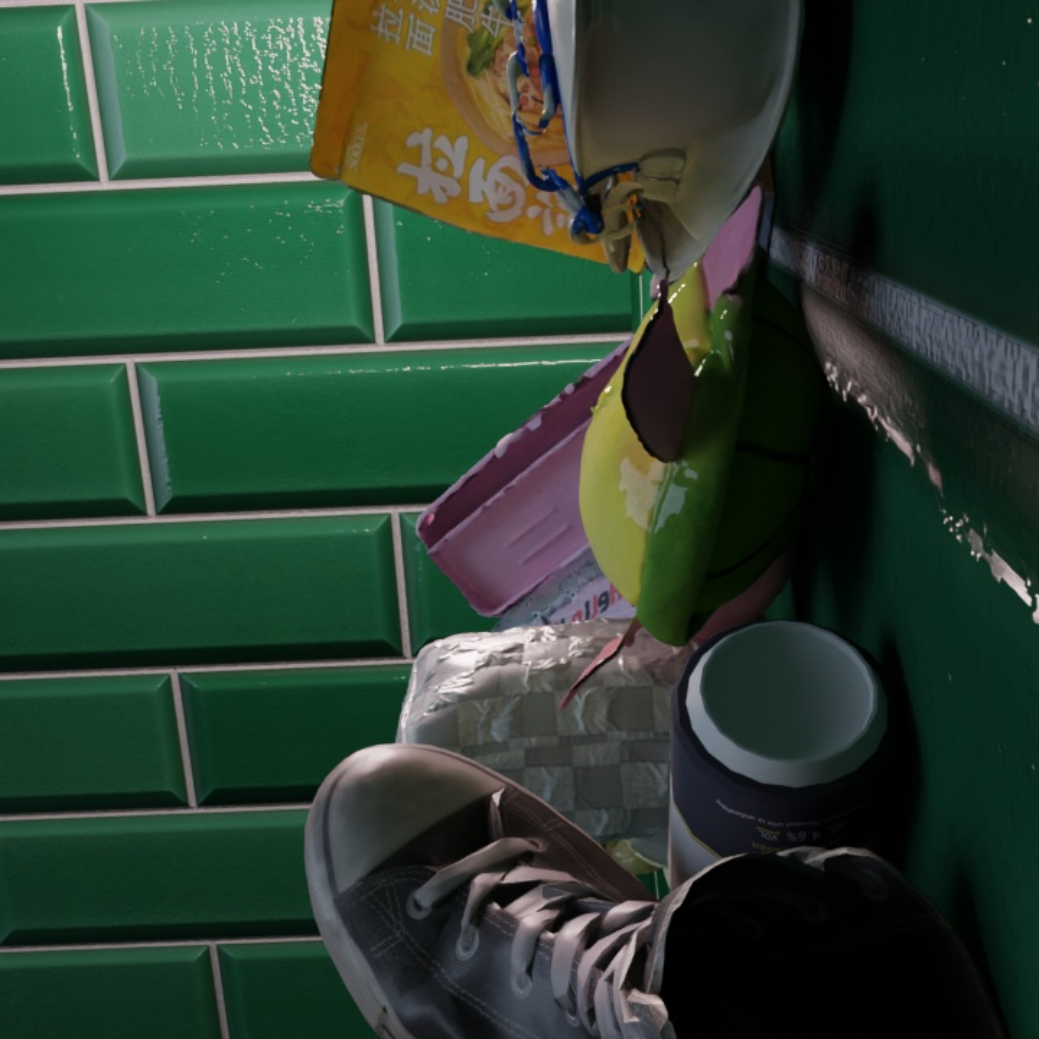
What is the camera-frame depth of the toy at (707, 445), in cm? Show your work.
Edge pixels: (756, 185), (562, 704)
True size across the line of sight ≈ 19.8 cm
Size in the image = √((756 − 562)² + (704 − 185)²) = 554 px
Focal length ≈ 1320 px
Distance = focal length × true size / size in the image = 1320 × 19.8 / 554 = 47.2 cm
